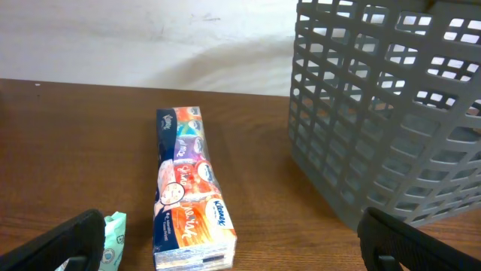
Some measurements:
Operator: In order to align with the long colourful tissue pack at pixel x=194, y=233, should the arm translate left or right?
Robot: Left
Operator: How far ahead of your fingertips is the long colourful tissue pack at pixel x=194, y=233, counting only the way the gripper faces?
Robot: 3.5 in
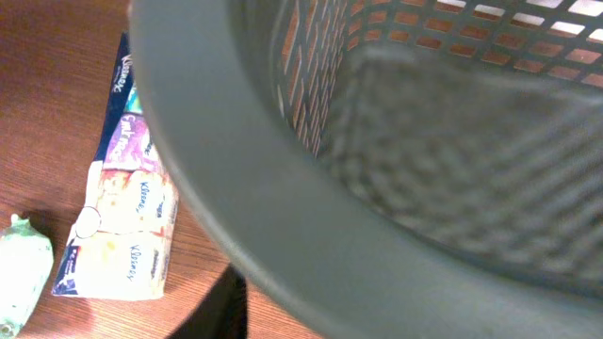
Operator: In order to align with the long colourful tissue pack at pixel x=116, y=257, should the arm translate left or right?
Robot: Left
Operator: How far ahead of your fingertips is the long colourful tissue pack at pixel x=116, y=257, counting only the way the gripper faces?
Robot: 4.8 in
